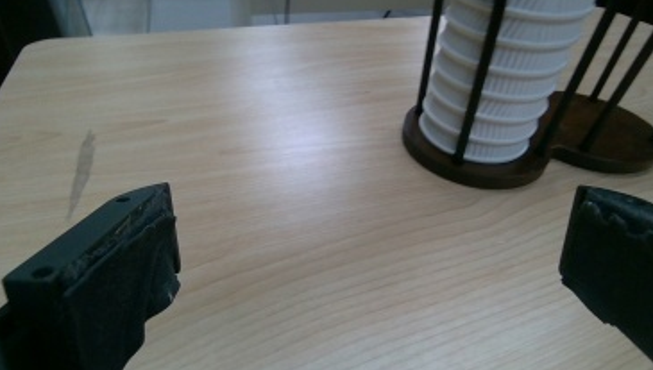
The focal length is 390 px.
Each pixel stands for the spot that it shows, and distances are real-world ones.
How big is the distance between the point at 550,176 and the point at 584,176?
2.6cm

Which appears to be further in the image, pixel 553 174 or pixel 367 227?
pixel 553 174

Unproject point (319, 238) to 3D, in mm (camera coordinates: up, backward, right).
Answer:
(-30, -217, -4)

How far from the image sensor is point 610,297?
0.255 ft

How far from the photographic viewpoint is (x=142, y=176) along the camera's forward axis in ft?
0.82

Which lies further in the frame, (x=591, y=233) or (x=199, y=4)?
(x=199, y=4)

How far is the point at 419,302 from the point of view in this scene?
189 mm

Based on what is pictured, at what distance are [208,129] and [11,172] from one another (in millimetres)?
126

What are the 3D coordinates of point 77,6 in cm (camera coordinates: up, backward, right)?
(73.7, -160.7, -102.5)

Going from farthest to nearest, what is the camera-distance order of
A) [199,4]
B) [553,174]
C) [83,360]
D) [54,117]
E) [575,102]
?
[199,4]
[575,102]
[54,117]
[553,174]
[83,360]

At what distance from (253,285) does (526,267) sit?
14.6cm

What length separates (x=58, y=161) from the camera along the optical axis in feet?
0.84

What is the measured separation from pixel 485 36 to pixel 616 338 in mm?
162

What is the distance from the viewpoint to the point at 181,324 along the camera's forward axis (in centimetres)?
17.4

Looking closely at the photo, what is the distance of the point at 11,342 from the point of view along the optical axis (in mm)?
54

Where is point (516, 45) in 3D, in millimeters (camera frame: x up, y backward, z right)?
(75, -208, 102)

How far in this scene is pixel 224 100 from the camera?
328 mm

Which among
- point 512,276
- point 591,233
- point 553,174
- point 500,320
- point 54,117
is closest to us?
point 591,233

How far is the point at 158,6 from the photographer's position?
2526mm

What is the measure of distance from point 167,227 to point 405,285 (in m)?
0.14

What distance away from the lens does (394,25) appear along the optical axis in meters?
0.50

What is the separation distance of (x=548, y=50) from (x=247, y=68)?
10.30 inches

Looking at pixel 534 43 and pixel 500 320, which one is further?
pixel 534 43
